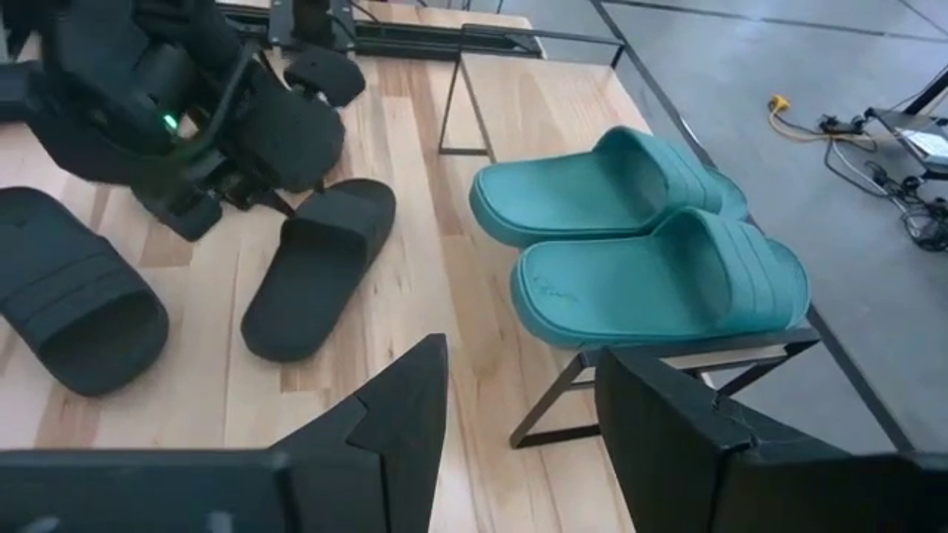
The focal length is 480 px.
How far ahead of your fingertips is the teal slide at (600, 193), counting only the way the gripper faces (centimetres)? No need to be exact. Digits only. 32
Follow the gripper's pointing line: does it get within 5 cm of the teal slide at (600, 193)? No
